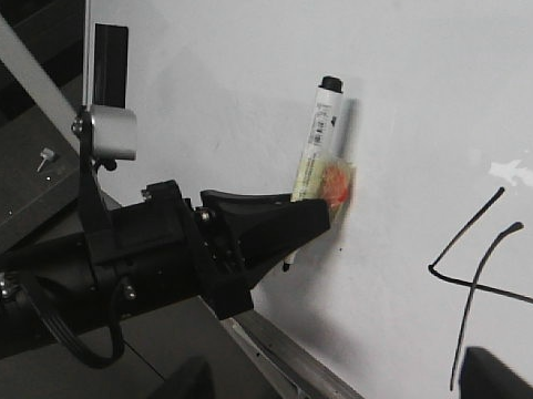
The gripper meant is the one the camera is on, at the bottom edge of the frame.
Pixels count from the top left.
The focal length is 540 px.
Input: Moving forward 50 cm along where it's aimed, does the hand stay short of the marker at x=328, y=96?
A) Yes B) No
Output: B
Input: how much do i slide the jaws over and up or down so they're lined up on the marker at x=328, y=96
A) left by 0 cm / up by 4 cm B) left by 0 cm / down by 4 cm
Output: A
